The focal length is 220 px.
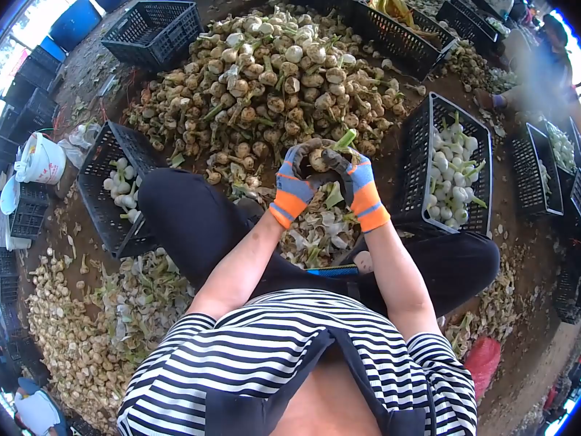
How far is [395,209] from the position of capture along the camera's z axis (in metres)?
0.72

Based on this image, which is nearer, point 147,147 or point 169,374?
point 169,374

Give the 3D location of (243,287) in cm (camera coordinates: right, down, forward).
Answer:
(-8.1, 12.0, 36.7)

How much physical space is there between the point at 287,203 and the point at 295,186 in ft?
0.10

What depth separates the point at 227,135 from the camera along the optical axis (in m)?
0.73

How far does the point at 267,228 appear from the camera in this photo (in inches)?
15.09

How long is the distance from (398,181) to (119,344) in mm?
1278

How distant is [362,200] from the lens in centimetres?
35.7

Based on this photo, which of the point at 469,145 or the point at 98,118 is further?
the point at 98,118

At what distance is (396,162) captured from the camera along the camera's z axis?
0.73 m

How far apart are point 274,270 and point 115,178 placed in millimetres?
787

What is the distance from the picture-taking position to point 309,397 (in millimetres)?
151

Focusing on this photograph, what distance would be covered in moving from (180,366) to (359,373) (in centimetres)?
16.3

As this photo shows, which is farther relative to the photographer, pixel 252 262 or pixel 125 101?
pixel 125 101

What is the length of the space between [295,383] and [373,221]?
0.28 m

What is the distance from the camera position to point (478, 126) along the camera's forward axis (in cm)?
52.5

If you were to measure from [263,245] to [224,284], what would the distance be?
0.311 feet

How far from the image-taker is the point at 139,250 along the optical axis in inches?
26.70

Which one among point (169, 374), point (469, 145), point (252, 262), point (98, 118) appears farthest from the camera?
point (98, 118)

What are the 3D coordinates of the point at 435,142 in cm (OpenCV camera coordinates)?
(49.5, -26.3, 61.4)

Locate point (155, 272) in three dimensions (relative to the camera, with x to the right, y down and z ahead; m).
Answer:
(-0.499, 0.197, 0.697)

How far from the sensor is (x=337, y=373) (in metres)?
0.18

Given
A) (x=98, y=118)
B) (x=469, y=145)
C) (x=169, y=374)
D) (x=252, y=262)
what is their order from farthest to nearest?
(x=98, y=118) → (x=469, y=145) → (x=252, y=262) → (x=169, y=374)
